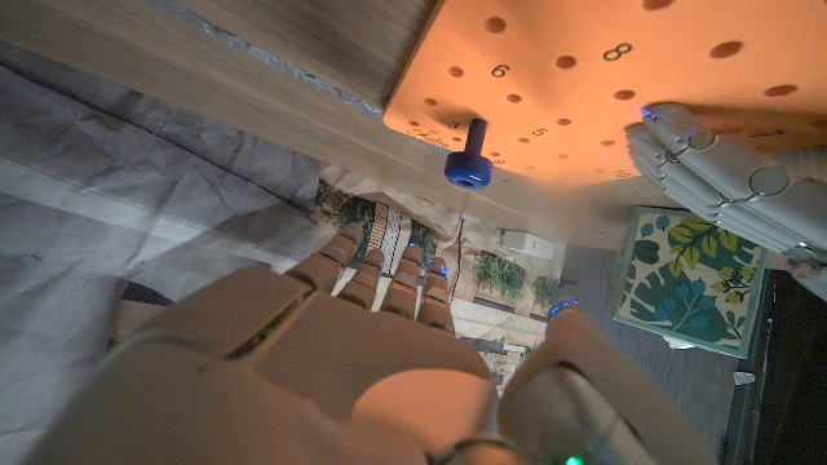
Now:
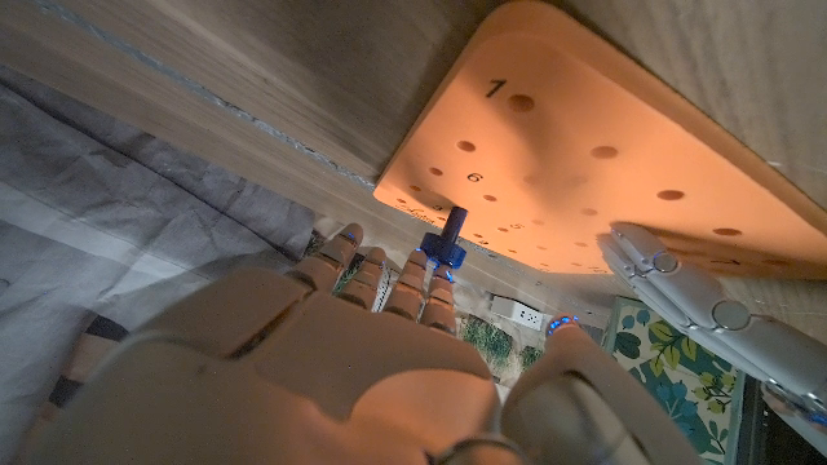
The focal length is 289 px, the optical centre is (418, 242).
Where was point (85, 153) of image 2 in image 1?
[77, 119]
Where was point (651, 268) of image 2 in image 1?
[686, 146]
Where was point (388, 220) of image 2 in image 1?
[397, 156]
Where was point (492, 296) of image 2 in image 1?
[503, 231]
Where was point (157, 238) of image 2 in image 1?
[167, 202]
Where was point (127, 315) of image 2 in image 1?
[156, 280]
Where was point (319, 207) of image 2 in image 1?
[323, 154]
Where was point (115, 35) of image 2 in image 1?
out of view
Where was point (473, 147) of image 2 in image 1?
[503, 25]
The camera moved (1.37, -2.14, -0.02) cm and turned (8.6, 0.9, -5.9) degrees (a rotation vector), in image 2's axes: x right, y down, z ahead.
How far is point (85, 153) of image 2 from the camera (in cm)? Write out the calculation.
Same point in image 1: (77, 119)
Lens distortion: small, but non-square pixels can throw off triangulation
Depth by eye ≈ 35.0 cm
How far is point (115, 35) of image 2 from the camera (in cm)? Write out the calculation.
Same point in image 1: out of view, so can't triangulate
Depth by eye ≈ 17.3 cm
